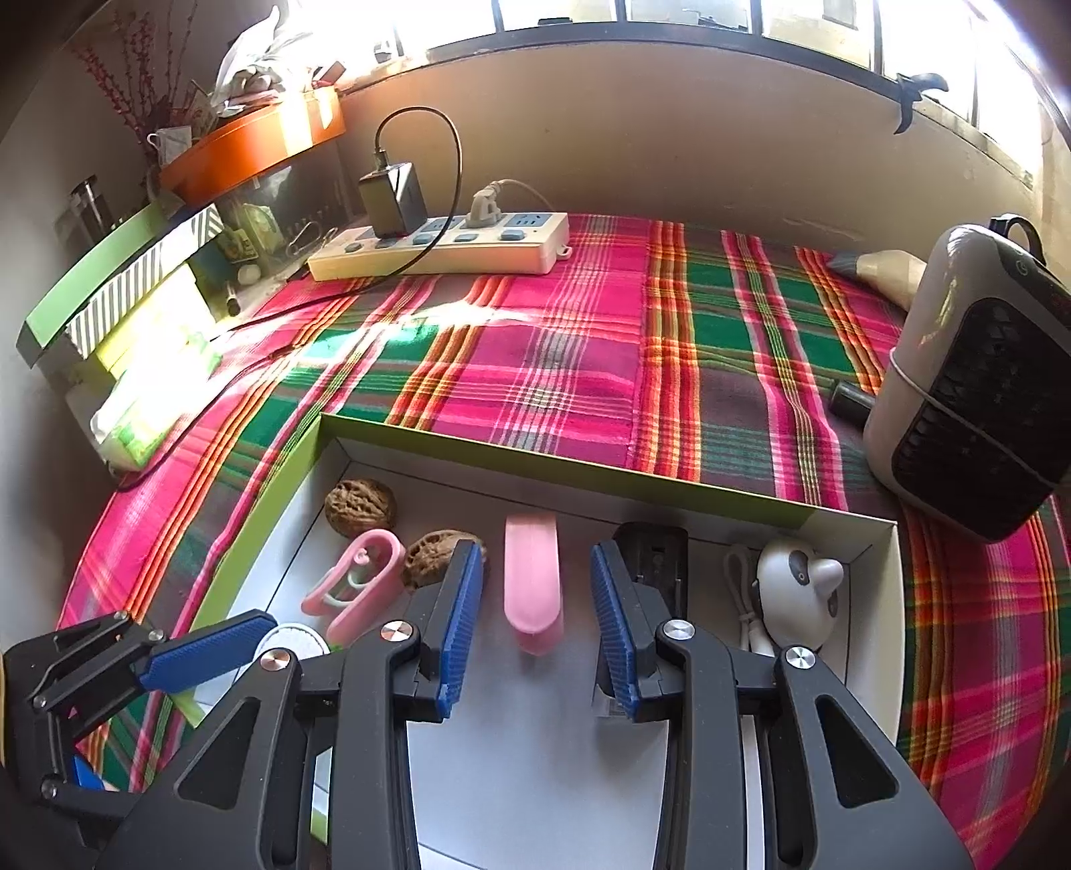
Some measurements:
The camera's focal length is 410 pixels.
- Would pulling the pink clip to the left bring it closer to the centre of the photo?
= no
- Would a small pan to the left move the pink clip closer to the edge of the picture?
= no
